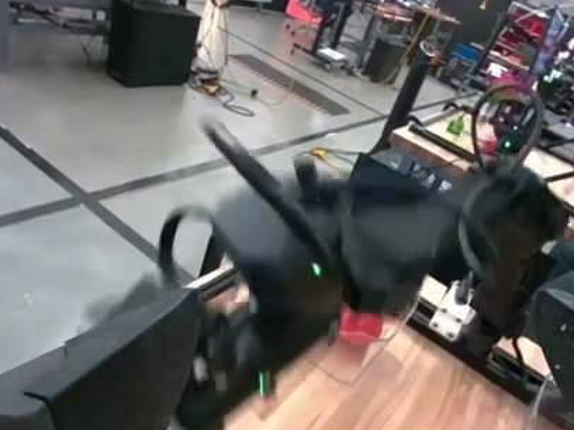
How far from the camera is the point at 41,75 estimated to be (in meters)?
3.283

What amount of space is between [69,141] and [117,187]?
509mm

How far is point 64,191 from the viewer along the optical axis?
2277 mm

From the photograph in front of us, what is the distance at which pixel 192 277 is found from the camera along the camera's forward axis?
2009 mm

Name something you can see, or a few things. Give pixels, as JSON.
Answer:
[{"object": "table", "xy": [553, 176]}]

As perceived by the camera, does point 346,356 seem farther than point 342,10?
No

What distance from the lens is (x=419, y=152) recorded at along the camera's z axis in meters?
1.791

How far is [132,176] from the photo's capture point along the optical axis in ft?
8.419

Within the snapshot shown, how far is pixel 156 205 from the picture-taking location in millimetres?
2398

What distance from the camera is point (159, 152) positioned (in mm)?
2884

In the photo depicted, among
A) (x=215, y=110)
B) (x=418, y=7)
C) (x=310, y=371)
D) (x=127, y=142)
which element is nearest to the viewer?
(x=310, y=371)

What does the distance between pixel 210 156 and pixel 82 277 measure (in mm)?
1386

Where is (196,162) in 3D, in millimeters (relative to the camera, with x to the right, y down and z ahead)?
(-555, -327, 2924)

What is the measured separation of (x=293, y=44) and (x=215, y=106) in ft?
9.242

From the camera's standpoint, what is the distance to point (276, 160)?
10.727ft

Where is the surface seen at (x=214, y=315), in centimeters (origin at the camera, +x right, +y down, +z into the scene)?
(-4.6, 6.5, 29.6)

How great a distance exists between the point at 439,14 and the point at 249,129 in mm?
2741

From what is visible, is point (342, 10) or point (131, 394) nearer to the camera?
point (131, 394)
